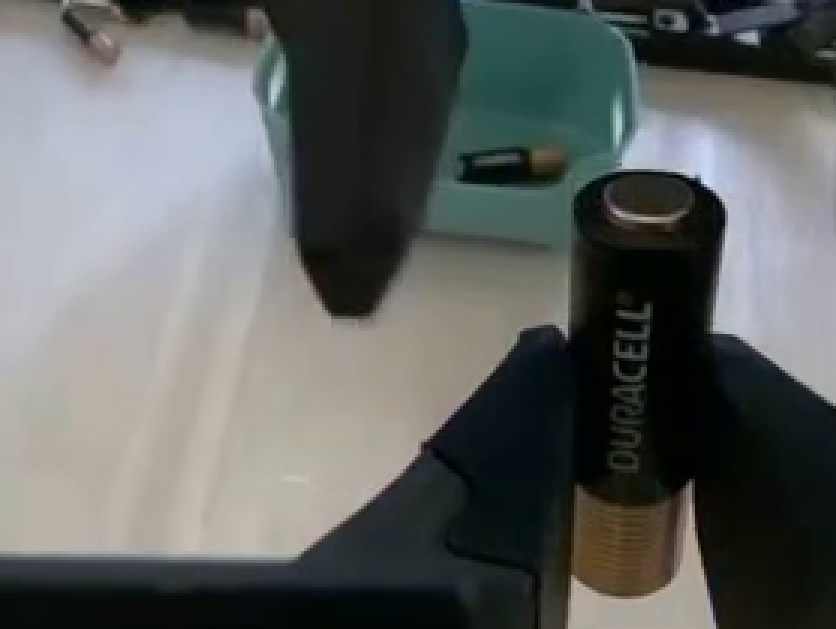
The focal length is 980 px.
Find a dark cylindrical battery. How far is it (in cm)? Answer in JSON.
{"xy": [645, 263], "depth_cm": 9.0}
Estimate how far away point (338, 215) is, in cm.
8.9
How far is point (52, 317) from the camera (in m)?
0.363
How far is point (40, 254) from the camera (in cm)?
38.5
